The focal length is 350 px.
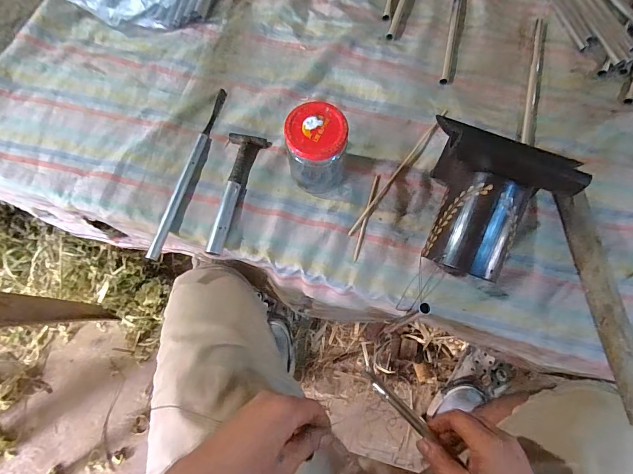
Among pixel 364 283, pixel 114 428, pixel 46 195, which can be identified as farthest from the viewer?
pixel 114 428

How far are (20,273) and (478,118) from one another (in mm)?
982

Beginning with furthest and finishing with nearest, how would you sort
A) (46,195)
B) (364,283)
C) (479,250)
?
(46,195), (364,283), (479,250)

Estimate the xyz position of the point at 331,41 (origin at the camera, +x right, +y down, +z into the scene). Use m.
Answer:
(0.023, -0.271, 0.501)

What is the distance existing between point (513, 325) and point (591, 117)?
0.296 meters

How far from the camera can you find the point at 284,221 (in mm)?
425

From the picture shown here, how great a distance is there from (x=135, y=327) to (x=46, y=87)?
582mm

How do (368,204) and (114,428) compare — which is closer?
(368,204)

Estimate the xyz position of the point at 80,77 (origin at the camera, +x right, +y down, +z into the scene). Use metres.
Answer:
(-0.307, -0.208, 0.492)

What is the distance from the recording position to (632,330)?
14.46 inches

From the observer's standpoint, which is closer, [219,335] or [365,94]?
[219,335]

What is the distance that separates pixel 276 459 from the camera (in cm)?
29.0

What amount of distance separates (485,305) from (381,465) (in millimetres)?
264

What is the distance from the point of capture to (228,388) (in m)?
0.398

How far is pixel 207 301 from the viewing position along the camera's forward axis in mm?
431

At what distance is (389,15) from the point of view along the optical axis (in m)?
0.512

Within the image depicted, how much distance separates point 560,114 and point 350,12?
320mm

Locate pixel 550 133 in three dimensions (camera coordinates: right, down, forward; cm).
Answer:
(30.1, -13.2, 44.2)

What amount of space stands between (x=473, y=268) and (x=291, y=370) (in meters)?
0.624

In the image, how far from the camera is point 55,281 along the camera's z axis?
2.748 ft

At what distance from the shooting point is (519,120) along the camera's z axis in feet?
1.478

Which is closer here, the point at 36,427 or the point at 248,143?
the point at 248,143

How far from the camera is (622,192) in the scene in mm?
416
